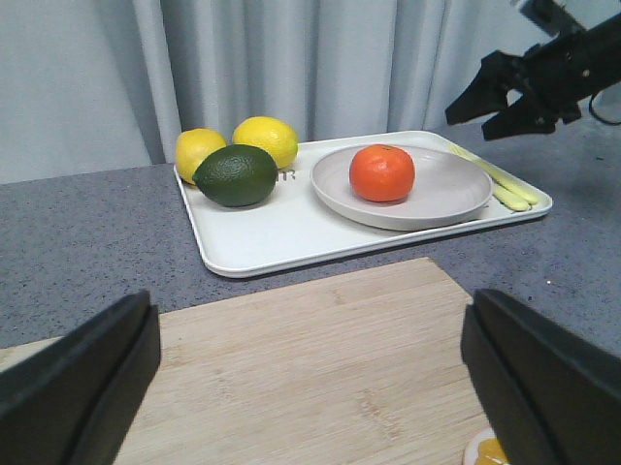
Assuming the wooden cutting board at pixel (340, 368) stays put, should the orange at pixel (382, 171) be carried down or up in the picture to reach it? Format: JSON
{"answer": "down"}

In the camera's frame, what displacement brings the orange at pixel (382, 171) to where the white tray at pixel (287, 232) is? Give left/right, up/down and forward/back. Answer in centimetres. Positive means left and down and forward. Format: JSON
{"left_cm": 9.6, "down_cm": 6.0, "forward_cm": -1.9}

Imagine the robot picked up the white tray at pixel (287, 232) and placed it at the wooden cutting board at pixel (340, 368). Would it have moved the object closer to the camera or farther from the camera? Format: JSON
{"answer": "closer"}

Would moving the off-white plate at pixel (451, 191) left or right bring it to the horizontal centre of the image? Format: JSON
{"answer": "left"}

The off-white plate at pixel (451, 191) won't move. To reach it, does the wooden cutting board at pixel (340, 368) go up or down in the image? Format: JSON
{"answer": "up"}

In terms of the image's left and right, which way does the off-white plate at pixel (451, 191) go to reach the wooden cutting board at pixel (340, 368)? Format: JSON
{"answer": "left"}

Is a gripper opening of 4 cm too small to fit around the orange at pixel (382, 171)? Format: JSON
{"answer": true}

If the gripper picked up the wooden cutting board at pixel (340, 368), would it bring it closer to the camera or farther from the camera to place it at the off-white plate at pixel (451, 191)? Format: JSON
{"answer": "farther"}

